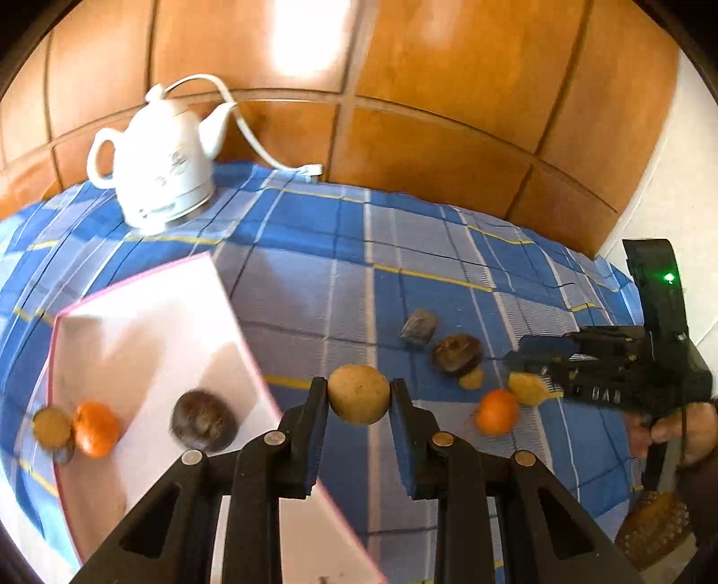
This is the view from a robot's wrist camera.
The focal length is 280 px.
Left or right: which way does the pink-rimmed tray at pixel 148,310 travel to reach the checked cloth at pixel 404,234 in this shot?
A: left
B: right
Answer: B
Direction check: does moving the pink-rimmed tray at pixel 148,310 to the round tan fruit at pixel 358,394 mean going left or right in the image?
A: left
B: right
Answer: B
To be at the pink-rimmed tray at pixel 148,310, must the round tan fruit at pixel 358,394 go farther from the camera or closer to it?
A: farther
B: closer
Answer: A
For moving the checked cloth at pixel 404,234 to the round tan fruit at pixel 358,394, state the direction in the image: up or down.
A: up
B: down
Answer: B
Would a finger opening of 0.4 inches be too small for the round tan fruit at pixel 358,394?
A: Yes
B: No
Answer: A
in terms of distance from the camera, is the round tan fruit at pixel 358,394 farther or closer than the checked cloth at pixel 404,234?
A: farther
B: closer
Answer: B
